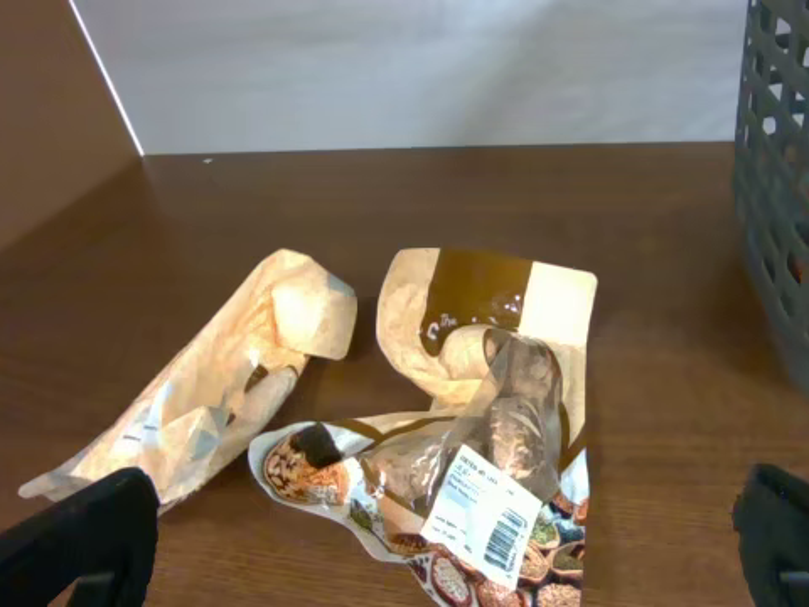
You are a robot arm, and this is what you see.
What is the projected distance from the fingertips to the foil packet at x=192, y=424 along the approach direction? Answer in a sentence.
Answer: The approach depth from the fingertips to the foil packet at x=192, y=424 is about 12.6 centimeters.
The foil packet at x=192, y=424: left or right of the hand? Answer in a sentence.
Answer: To bring the tool in line with the foil packet at x=192, y=424, nudge it left.
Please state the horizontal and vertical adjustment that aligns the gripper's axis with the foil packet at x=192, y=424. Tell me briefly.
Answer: Go 12.3 centimeters to the left and 8.4 centimeters down.
